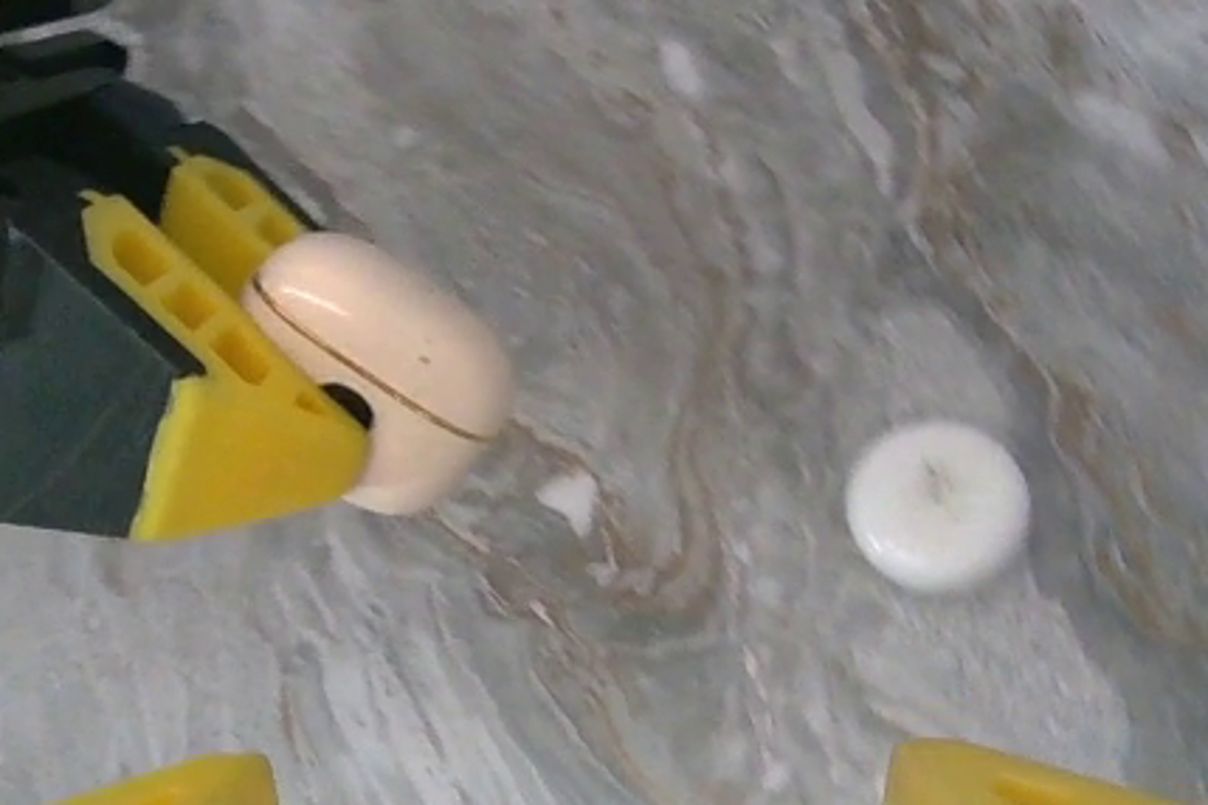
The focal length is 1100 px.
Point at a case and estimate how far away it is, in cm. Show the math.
Pixel: (392, 370)
Opposite edges: (323, 235), (455, 483)
Apparent size = √((455 - 323)² + (483 - 235)²) = 281 px
Actual size ≈ 5.2 cm
Depth = focal length × actual size / apparent size = 1100 × 5.2 / 281 = 20.4 cm
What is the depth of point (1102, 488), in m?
0.311
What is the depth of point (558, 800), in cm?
31.2
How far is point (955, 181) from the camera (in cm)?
37.0
